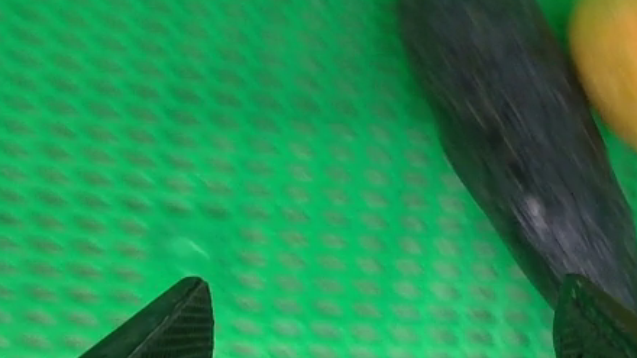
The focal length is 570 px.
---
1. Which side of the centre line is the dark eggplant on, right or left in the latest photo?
right
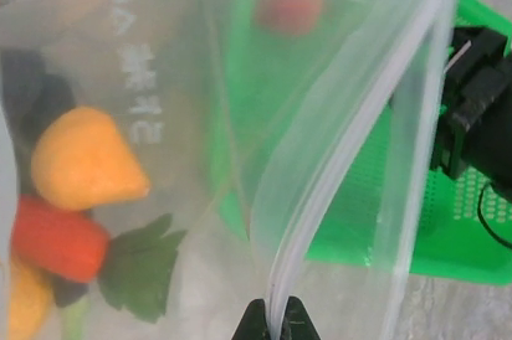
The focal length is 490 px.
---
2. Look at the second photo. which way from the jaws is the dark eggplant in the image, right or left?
left
